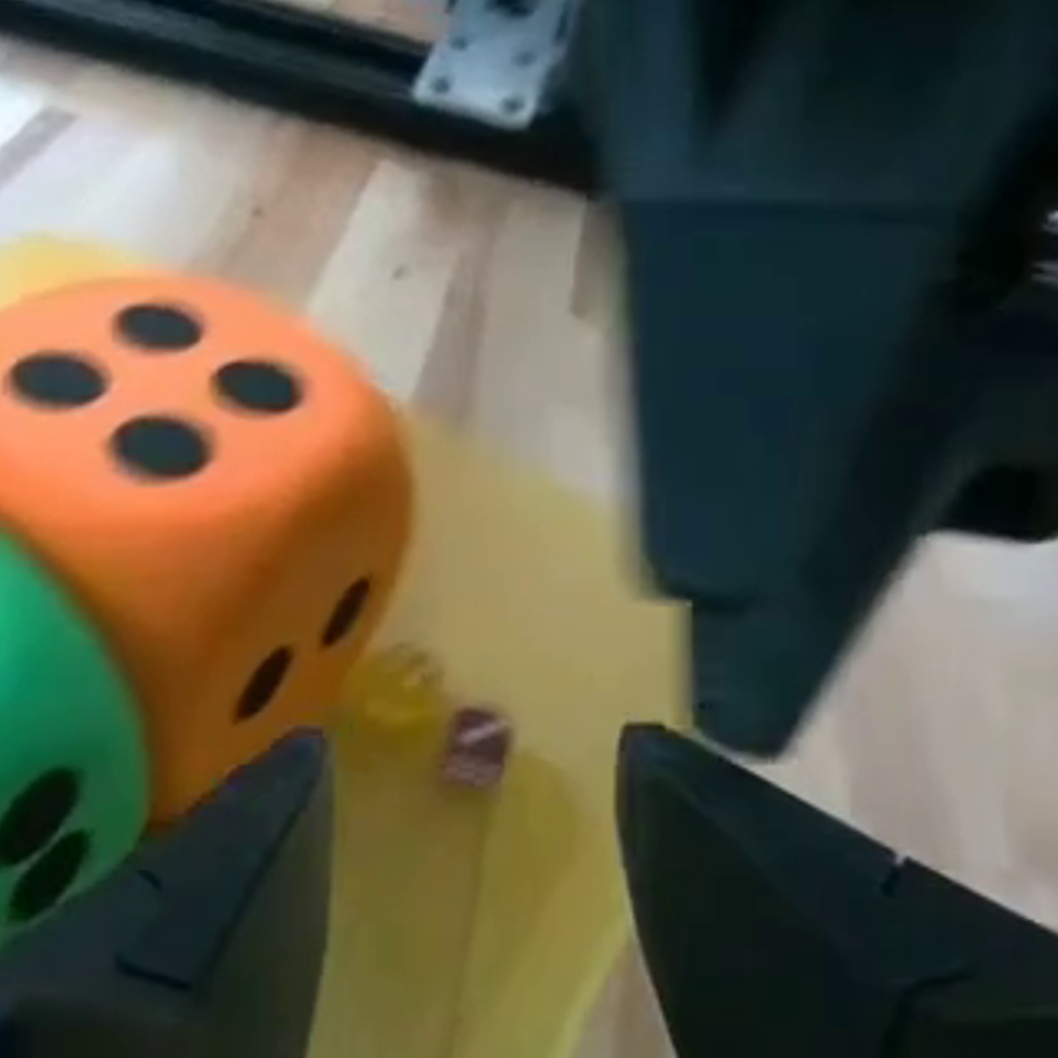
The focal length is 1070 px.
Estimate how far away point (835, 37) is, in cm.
9.6
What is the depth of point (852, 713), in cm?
28.1
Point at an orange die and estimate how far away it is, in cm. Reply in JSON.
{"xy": [146, 416], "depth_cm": 18.5}
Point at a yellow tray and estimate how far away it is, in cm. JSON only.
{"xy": [476, 891], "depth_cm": 22.5}
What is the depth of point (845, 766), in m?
0.269
